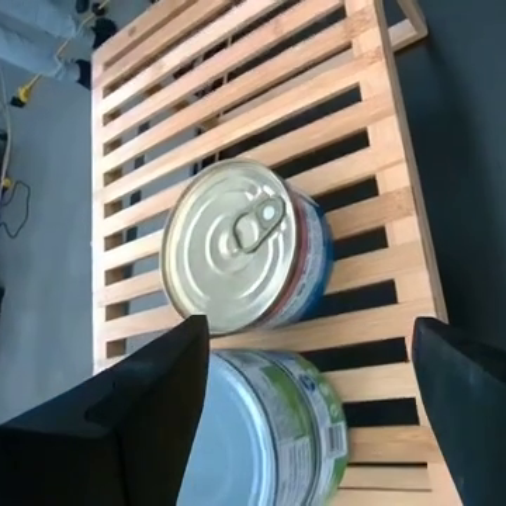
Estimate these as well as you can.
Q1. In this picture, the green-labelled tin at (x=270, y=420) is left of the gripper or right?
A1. Left, I think.

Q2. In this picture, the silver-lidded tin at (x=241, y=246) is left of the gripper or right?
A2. Left, I think.

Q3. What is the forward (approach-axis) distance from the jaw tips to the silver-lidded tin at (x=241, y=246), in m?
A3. Roughly 0.111 meters.

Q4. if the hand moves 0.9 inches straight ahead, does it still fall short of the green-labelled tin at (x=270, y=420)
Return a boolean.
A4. True

